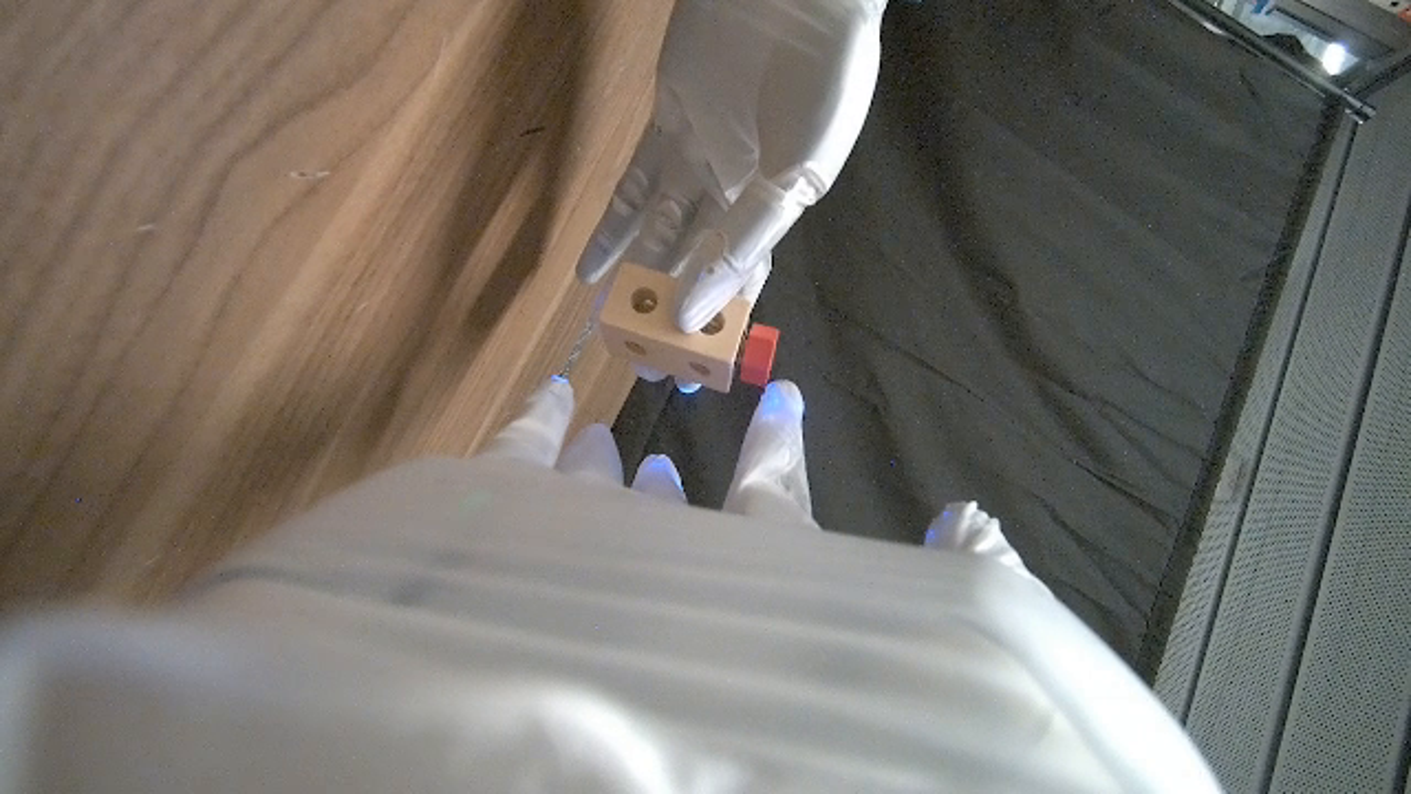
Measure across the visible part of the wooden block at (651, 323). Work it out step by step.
True span ≈ 5.4 cm
Edge pixels: (602, 308), (737, 349)
Span in the image = √((737 − 602)² + (349 − 308)²) = 141 px
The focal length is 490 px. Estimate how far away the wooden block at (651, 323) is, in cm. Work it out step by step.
Depth = focal length × true span / span in the image = 490 × 5.4 / 141 = 18.8 cm
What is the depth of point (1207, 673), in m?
1.20
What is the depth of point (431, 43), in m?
0.17
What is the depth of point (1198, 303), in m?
0.76
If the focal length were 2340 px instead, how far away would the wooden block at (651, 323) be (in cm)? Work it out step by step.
Depth = focal length × true span / span in the image = 2340 × 5.4 / 141 = 89.6 cm
